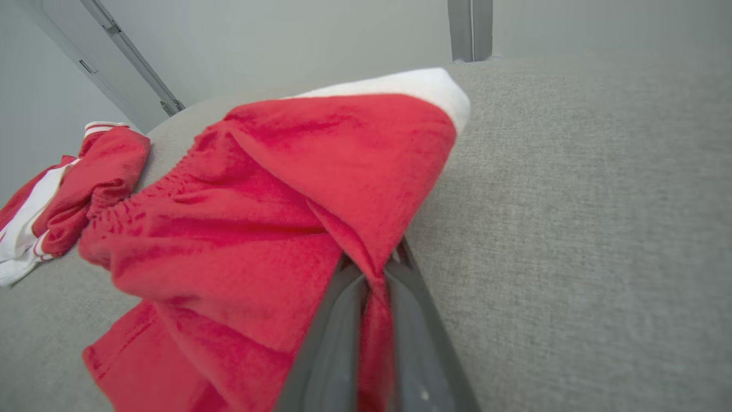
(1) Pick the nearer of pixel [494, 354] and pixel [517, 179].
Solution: Pixel [494, 354].
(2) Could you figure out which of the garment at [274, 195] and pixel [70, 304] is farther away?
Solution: Pixel [70, 304].
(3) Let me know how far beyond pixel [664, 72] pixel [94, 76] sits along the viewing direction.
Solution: 18.9in.
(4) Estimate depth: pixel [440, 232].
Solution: 5.2in.
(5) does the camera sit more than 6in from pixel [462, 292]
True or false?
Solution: False.
